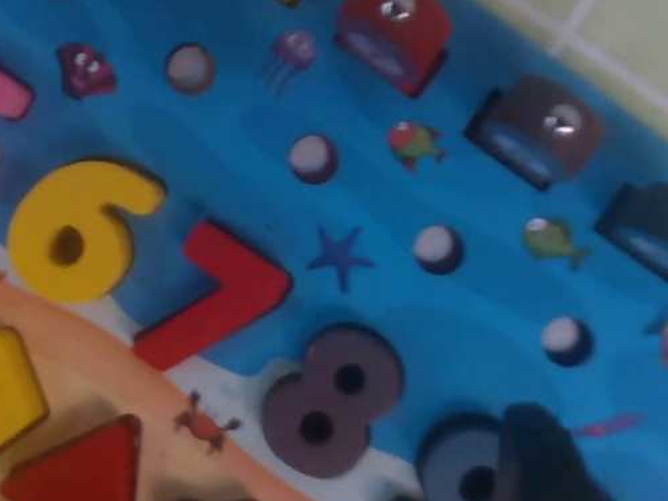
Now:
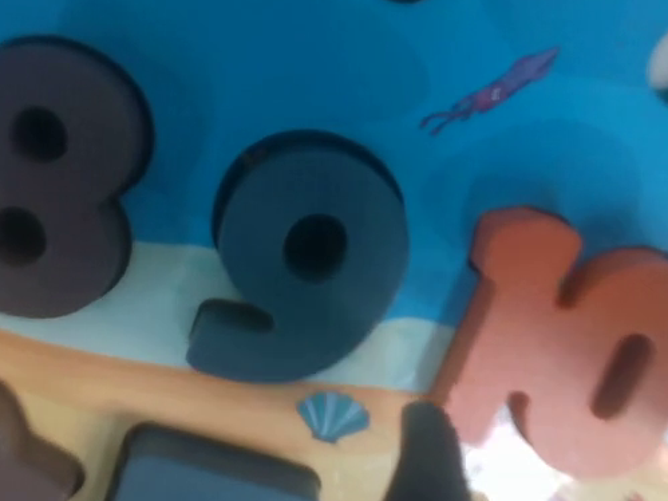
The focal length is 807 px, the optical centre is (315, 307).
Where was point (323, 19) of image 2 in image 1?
[516, 361]
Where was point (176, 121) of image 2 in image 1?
[418, 389]
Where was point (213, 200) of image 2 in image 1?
[423, 438]
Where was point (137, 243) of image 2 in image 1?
[370, 447]
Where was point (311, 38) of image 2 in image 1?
[506, 368]
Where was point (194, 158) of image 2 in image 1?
[421, 412]
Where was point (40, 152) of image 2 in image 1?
[344, 386]
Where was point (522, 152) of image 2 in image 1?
[609, 465]
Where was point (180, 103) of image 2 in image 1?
[424, 381]
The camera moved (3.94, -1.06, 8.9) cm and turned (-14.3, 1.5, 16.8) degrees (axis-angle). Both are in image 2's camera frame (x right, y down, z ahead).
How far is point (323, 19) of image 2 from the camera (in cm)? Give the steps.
Match in image 1: (516, 361)
Lens distortion: small
With the camera's turn undone = (516, 361) rotated by (14.3, -1.5, -16.8) degrees = (476, 102)
Parallax in x = 476 − 323 = 153 px
Pixels from centre = 476 − 315 = 161 px
Depth = (focal length × move right − pixels from centre × move ahead) / parallax = (807 × 3.94 − 161 × 8.9) / 153 = (3179.58 − 1432.9) / 153 = 1746.68 / 153 = 11.4 cm
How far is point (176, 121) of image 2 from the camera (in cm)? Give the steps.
Match in image 1: (418, 389)
Lens distortion: small
With the camera's turn undone = (418, 389) rotated by (14.3, -1.5, -16.8) degrees = (388, 159)
Parallax in x = 388 − 176 = 212 px
Pixels from centre = 388 − 315 = 73 px
Depth = (focal length × move right − pixels from centre × move ahead) / parallax = (807 × 3.94 − 73 × 8.9) / 212 = (3179.58 − 649.7) / 212 = 2529.88 / 212 = 11.9 cm
